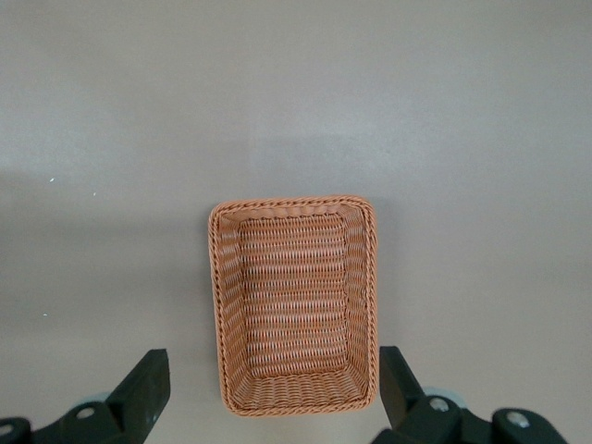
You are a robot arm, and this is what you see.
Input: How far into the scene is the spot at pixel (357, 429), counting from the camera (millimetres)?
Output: Its depth is about 626 millimetres.
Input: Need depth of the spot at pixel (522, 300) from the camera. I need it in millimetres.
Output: Close to 604 millimetres.
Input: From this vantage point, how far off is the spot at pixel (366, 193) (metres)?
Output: I'd say 0.579 metres.
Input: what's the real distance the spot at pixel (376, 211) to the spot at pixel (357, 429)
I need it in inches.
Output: About 15.2 inches.
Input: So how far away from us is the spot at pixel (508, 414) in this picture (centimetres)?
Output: I'd say 9.7 centimetres.
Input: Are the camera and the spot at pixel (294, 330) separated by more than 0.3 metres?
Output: Yes.
